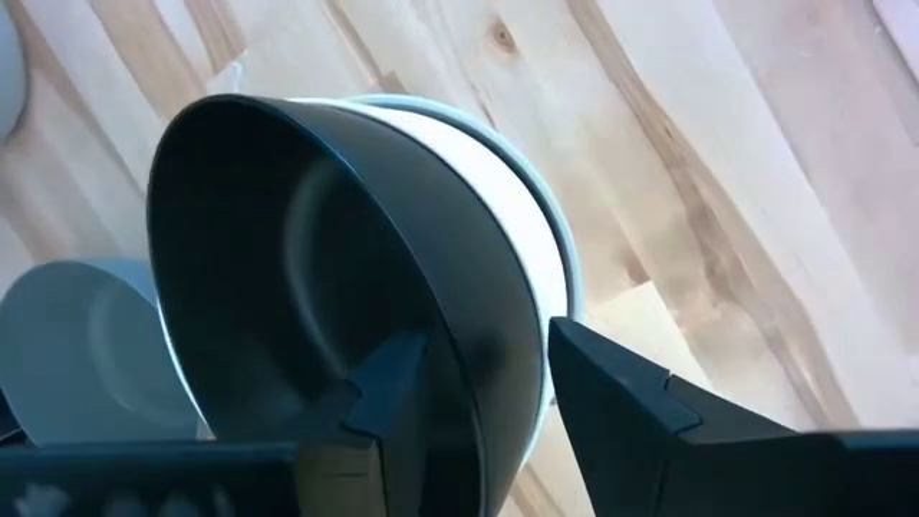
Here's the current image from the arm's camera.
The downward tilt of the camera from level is 72 degrees.
